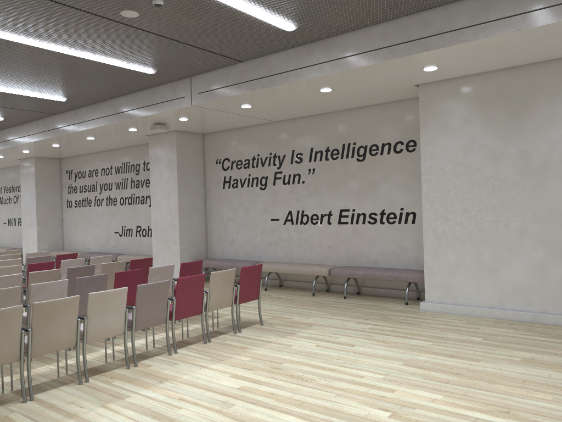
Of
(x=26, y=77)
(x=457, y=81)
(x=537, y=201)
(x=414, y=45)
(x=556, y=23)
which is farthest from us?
(x=26, y=77)

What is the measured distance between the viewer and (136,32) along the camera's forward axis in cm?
632

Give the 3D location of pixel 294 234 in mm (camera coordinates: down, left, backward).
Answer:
(488, -292, -10140)

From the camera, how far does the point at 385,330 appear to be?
6.46m

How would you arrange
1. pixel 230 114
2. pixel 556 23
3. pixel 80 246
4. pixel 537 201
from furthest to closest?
1. pixel 80 246
2. pixel 230 114
3. pixel 537 201
4. pixel 556 23

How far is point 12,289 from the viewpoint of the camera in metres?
5.40

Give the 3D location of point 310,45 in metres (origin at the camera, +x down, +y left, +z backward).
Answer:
(-2.35, -0.43, -6.93)

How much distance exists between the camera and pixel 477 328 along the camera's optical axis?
21.1ft

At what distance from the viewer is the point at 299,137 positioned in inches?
394

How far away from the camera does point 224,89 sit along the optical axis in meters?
7.98

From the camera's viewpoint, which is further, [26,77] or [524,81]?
[26,77]

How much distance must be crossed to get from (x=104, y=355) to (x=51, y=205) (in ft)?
37.2

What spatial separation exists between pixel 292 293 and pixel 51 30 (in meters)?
5.96

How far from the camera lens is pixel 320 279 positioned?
9786 millimetres

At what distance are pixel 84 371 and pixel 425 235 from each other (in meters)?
5.13

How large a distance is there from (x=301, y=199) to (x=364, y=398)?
20.1 feet

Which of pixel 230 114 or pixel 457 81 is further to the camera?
pixel 230 114

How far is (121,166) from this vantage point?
1383 cm

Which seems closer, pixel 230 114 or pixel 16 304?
pixel 16 304

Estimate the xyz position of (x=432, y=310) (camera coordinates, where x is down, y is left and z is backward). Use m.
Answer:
(1.52, -2.31, -7.45)

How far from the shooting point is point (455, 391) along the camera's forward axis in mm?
4302

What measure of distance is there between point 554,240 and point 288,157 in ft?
17.4

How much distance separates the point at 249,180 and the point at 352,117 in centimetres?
285
